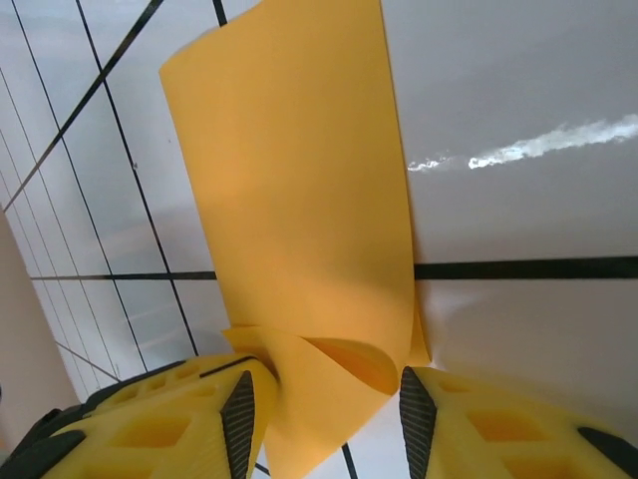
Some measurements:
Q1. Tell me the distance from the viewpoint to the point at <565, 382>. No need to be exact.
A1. 8 centimetres.

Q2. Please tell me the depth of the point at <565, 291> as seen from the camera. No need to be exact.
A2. 7 centimetres.

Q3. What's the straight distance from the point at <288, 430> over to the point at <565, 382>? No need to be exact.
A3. 11 centimetres.

